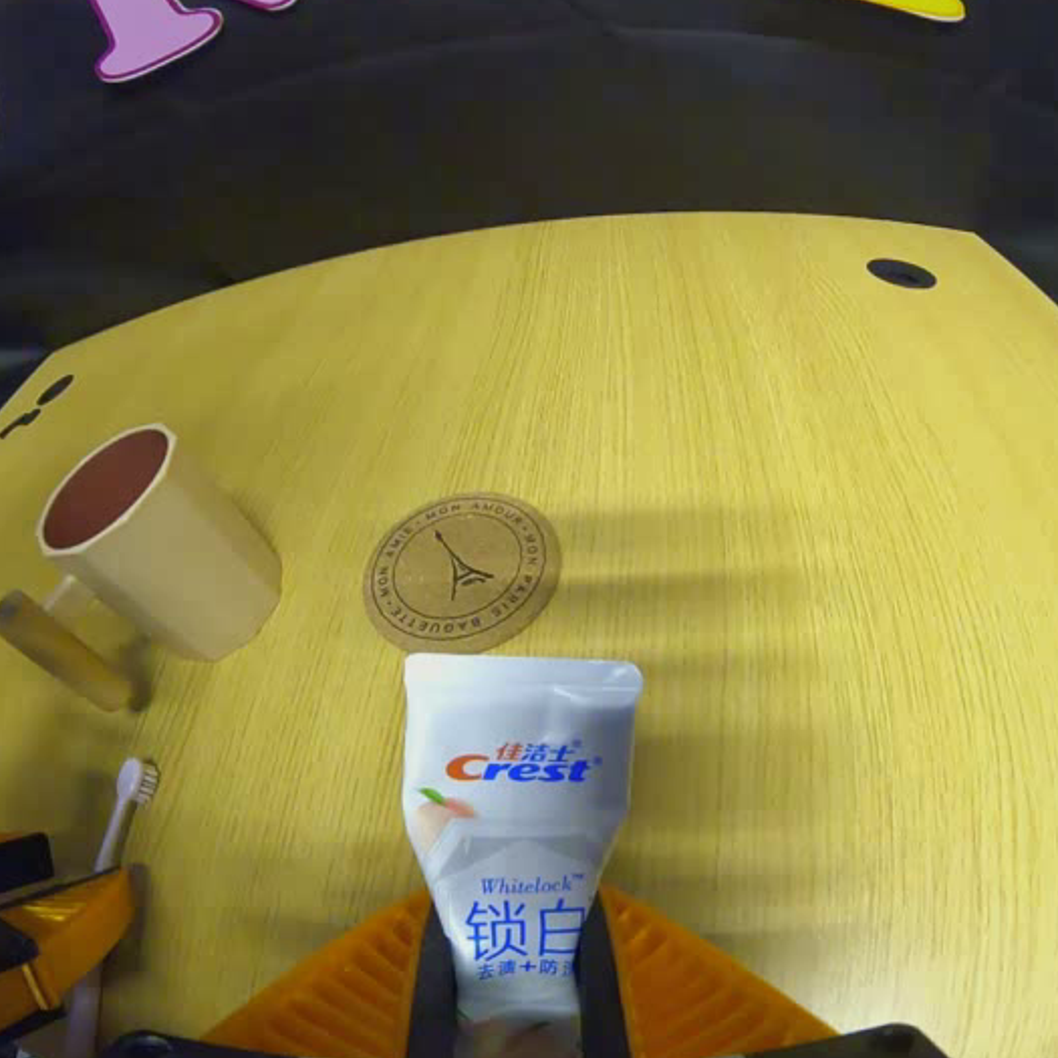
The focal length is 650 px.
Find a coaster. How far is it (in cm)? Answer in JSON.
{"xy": [466, 557], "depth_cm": 28.5}
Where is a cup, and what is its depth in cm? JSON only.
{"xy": [152, 543], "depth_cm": 22.6}
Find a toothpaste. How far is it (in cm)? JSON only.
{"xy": [518, 718], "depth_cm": 12.8}
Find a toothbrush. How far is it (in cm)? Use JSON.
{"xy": [134, 784], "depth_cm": 24.4}
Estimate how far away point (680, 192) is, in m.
0.429
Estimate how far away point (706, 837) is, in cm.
19.6
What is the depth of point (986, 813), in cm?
17.0
